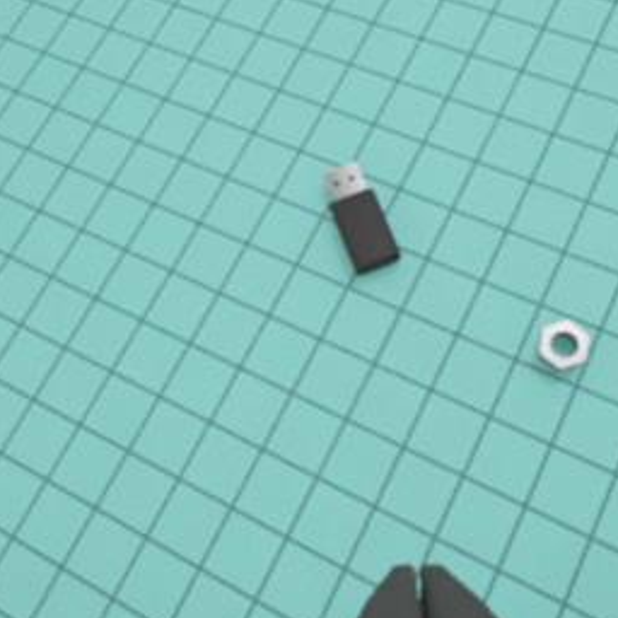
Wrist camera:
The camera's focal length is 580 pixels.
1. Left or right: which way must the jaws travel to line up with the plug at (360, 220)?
left
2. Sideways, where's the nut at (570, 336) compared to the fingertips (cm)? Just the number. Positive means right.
5.1
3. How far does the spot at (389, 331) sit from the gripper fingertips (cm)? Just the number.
9.0
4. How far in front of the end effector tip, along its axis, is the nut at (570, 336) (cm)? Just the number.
7.0
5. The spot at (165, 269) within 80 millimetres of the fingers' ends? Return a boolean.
False
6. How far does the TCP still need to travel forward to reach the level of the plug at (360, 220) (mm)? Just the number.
91
